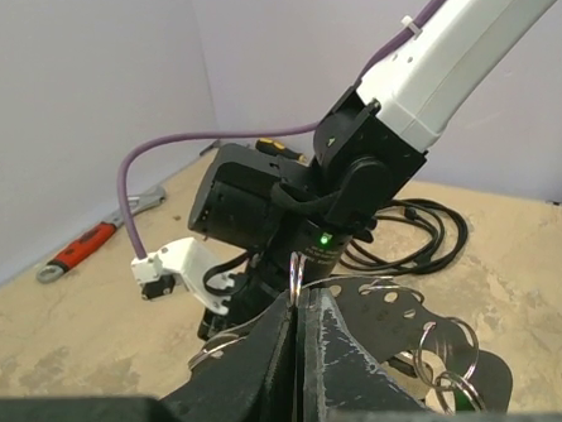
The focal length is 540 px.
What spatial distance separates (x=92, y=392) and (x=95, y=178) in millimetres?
423

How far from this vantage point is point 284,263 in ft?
1.360

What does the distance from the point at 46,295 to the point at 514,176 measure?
0.695 meters

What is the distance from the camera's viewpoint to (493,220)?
0.738 metres

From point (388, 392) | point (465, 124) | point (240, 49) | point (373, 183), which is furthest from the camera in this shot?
point (240, 49)

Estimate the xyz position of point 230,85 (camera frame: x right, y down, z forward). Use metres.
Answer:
(-0.095, -0.243, 1.062)

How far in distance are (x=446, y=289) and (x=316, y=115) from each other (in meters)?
0.460

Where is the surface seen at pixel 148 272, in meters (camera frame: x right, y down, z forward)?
(-0.101, 0.047, 0.432)

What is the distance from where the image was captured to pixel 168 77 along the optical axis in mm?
995

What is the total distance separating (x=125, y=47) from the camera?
0.907m

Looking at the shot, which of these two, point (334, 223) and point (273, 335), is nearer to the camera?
point (273, 335)

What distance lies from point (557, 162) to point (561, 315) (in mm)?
298

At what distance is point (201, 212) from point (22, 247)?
543 millimetres

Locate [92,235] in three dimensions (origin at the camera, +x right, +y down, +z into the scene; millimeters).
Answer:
(-272, 36, 821)

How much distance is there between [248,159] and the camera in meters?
0.393

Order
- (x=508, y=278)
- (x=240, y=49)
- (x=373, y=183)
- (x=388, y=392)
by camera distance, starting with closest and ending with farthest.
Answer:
(x=388, y=392) → (x=373, y=183) → (x=508, y=278) → (x=240, y=49)

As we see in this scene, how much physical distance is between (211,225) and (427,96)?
174mm

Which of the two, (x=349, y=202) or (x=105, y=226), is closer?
(x=349, y=202)

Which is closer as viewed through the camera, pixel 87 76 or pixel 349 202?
pixel 349 202

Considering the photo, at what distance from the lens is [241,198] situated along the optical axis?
1.269 feet

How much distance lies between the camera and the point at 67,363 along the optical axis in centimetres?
61.8

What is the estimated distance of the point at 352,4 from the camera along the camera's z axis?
83.7 cm

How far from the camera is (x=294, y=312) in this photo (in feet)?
0.438
